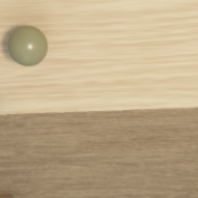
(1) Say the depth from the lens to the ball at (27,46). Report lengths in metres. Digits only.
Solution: 0.365
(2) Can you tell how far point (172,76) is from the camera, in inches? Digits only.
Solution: 16.8
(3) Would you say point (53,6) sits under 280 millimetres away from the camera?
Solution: No.
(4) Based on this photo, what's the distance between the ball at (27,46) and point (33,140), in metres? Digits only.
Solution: 1.296
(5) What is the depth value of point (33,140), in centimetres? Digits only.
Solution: 161.8
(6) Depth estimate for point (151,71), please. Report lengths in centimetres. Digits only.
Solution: 42.3
